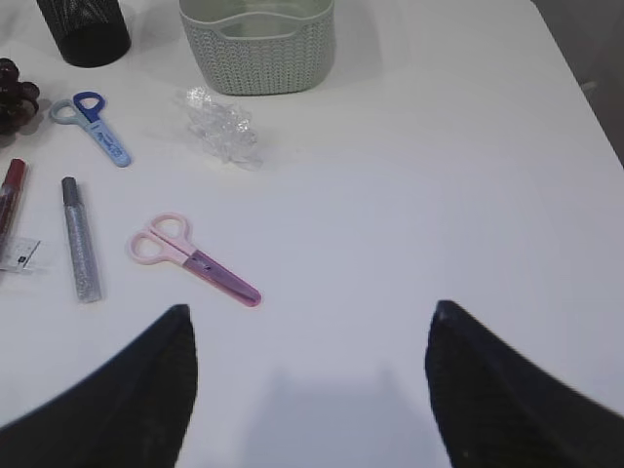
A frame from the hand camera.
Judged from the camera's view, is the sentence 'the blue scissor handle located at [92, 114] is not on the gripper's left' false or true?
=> False.
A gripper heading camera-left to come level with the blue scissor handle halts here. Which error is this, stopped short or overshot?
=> Stopped short.
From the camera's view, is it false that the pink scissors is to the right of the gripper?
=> Yes.
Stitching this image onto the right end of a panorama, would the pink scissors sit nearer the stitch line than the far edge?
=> Yes.
